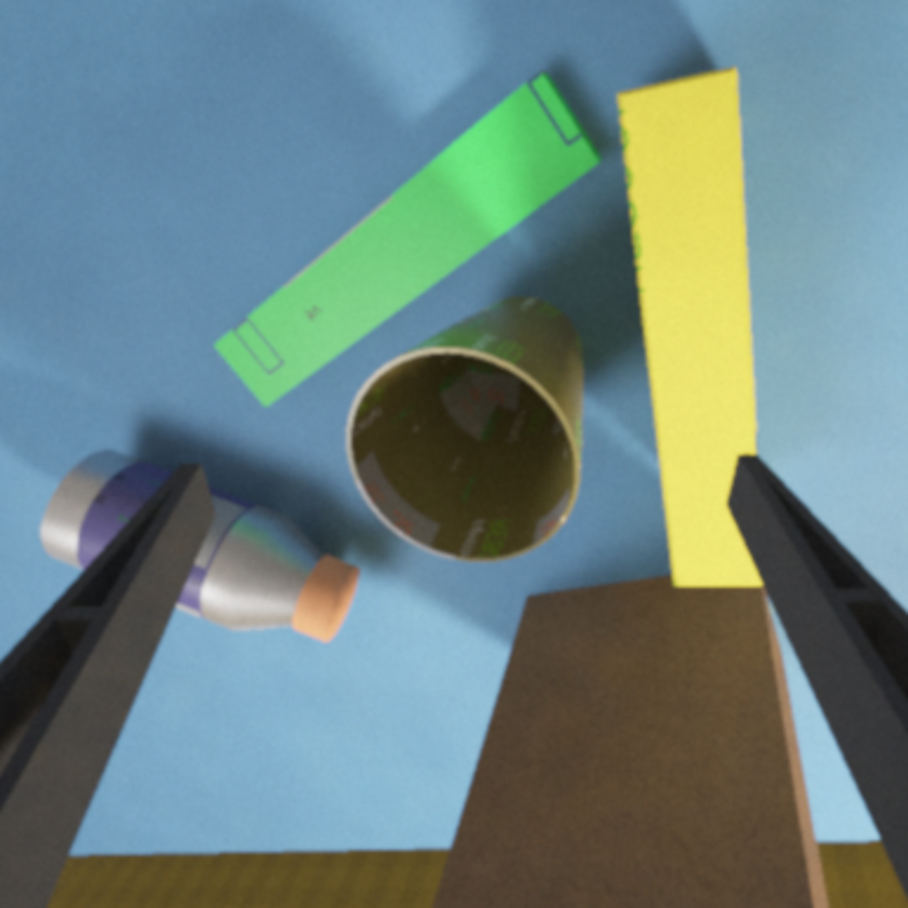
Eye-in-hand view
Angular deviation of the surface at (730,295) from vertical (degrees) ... 90°
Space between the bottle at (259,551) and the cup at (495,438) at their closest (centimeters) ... 8.2 cm
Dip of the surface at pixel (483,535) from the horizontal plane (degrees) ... 85°
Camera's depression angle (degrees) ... 57°
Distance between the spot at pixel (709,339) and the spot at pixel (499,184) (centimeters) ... 8.2 cm
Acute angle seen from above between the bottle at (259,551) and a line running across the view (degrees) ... 13°
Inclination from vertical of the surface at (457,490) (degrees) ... 6°
